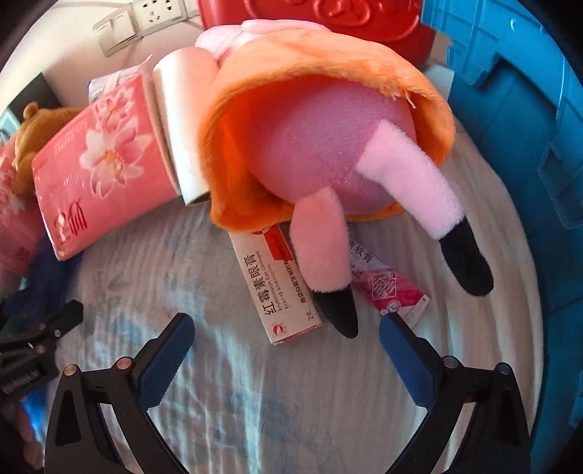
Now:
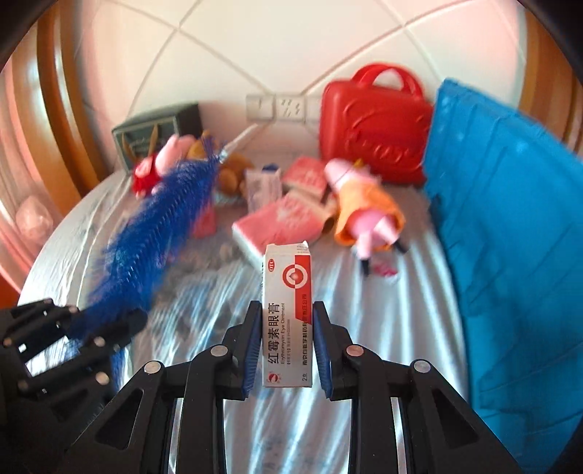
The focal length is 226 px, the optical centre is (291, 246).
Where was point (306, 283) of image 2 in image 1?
moved
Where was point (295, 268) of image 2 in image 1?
moved
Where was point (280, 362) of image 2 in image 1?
moved
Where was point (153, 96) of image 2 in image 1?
out of view
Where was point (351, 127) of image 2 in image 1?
out of view
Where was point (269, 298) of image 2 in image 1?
moved
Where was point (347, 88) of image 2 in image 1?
out of view
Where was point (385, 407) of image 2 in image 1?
on the gripper
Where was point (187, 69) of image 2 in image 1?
out of view
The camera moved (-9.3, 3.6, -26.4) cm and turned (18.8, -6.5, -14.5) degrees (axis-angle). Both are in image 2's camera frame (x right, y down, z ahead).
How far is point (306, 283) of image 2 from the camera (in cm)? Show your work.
In image 1: it moved, so can't triangulate
Depth ≈ 11.5 cm
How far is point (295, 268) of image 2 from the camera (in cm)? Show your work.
In image 1: it moved, so can't triangulate
Depth ≈ 11.8 cm
